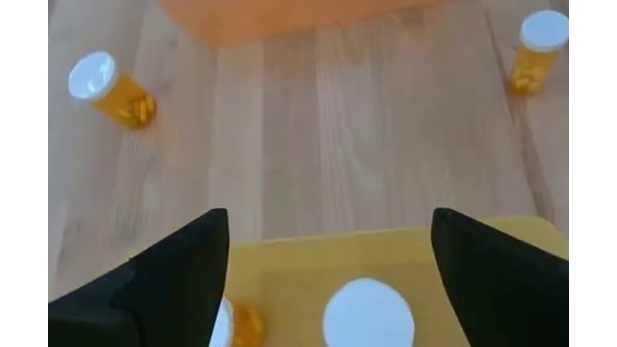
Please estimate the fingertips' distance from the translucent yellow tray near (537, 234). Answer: approx. 14.2 centimetres
